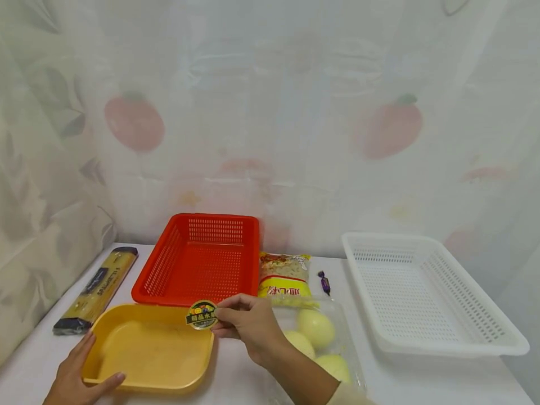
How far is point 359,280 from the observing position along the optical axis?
25.29 inches

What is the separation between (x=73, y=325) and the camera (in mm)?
545

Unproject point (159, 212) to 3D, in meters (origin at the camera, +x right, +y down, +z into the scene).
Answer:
(-0.352, 0.035, 0.816)

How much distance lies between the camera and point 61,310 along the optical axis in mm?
601

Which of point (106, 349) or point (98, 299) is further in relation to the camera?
point (98, 299)

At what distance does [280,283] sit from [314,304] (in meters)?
0.09

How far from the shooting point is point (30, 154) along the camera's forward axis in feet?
1.65

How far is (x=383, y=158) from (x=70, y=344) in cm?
87.2

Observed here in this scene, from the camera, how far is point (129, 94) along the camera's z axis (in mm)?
598

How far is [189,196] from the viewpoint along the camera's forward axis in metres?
0.79

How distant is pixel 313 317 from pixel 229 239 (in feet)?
1.26

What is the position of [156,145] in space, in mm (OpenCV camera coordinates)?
(-301, -169, 677)

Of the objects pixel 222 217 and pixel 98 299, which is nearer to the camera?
pixel 98 299

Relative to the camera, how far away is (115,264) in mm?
712

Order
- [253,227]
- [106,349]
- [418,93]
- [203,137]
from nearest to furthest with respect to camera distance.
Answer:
[106,349]
[418,93]
[203,137]
[253,227]

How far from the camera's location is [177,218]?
79.3 centimetres

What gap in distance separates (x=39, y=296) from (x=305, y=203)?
70.4 cm

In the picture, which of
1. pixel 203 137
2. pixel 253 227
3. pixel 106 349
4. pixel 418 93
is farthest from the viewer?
pixel 253 227

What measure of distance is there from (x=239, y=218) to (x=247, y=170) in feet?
0.58

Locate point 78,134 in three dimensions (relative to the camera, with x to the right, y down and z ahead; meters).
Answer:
(-0.456, -0.179, 0.590)

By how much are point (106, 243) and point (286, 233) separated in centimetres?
57.3

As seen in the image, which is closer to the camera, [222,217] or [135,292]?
[135,292]

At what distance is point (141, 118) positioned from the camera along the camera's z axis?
634 millimetres
